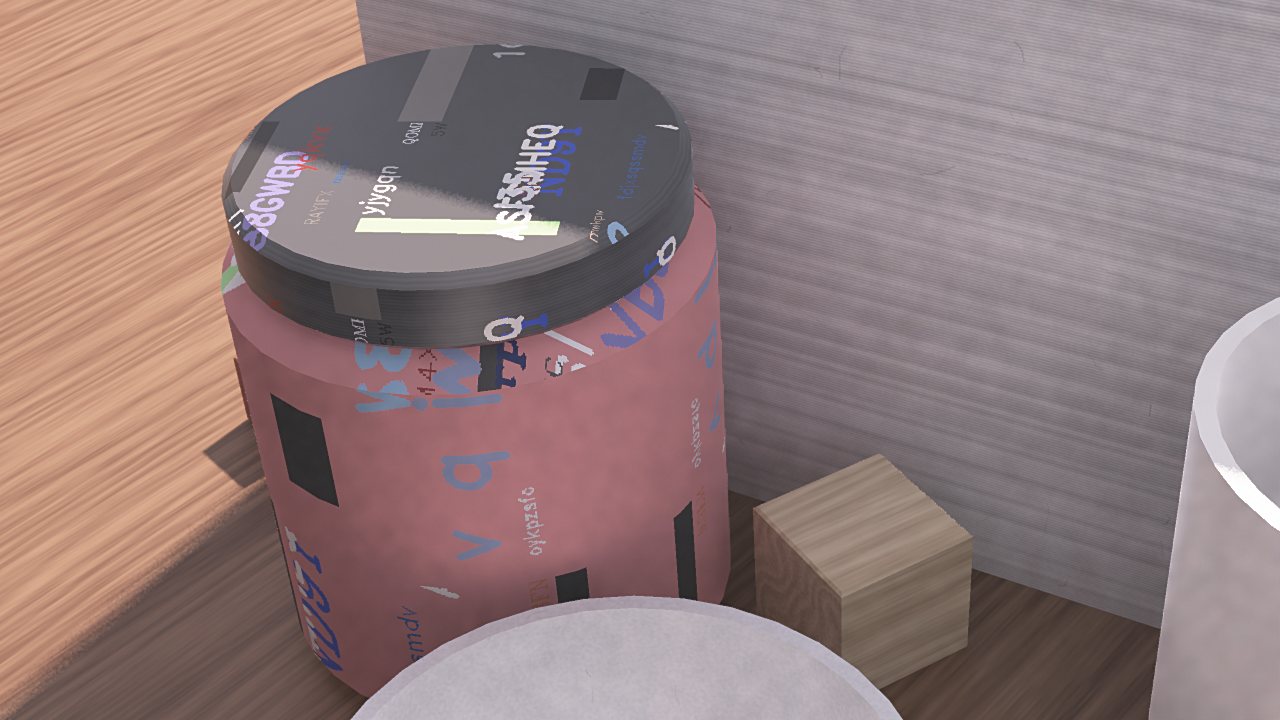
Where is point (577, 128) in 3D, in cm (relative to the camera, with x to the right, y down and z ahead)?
(-1.1, -4.1, 33.0)

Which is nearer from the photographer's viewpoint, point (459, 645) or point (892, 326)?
point (459, 645)

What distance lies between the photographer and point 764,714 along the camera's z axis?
1.052 feet

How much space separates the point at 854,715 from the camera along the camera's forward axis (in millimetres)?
305

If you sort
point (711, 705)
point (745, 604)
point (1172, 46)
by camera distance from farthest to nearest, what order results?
point (745, 604), point (711, 705), point (1172, 46)

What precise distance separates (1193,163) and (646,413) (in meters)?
0.099

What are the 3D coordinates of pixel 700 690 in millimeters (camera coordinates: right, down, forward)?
(10, 57, 325)

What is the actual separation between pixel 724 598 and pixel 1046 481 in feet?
0.225

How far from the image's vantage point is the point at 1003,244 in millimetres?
335

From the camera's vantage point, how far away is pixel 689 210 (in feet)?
1.066

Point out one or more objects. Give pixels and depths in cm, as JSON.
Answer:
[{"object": "cube", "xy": [866, 569], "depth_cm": 34.2}]

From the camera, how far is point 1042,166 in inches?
12.69

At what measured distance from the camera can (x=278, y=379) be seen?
317mm

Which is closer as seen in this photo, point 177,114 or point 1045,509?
point 1045,509

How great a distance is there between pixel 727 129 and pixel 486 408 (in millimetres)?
81

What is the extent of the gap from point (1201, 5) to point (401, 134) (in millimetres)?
136

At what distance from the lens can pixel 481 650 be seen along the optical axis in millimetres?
318

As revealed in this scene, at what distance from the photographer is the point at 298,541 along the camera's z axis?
344mm
